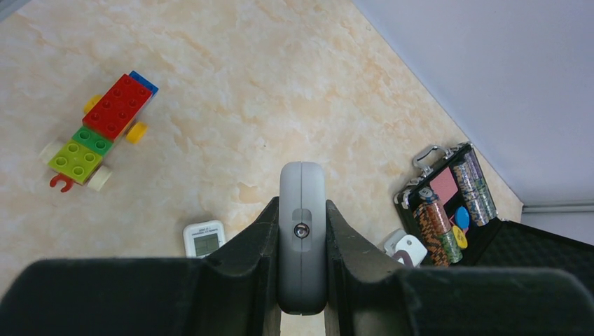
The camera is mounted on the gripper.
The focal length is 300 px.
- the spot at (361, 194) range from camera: 0.553 m
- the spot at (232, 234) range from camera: 0.410 m
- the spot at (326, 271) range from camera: 0.104 m
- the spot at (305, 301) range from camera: 0.099 m
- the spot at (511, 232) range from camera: 0.712 m
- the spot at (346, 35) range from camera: 0.595 m
